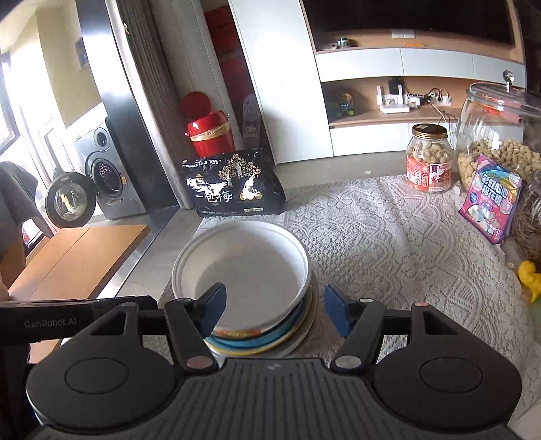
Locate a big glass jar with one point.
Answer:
(497, 135)

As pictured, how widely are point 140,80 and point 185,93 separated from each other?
1.298ft

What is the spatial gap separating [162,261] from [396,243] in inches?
47.30

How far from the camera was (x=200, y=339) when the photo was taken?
6.6 cm

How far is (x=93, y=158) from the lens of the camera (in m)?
1.610

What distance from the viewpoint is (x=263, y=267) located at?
0.301 meters

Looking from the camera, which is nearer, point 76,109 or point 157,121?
point 157,121

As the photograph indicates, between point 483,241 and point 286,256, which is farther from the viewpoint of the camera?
point 483,241

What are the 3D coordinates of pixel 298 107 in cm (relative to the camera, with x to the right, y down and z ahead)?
(16.3, -83.0, 159.2)

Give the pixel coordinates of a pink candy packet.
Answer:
[490,200]

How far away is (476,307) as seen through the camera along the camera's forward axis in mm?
270

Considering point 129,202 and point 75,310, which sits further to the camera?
point 129,202

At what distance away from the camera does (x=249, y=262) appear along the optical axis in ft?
1.012

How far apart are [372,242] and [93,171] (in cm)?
220.5

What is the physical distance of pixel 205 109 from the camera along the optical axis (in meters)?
1.496

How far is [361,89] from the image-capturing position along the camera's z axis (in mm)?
1683

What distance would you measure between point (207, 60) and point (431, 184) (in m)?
1.597

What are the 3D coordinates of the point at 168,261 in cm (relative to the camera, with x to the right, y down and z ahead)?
(-56.4, 18.0, 125.7)

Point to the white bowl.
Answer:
(250, 267)

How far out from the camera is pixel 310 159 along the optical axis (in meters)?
1.842
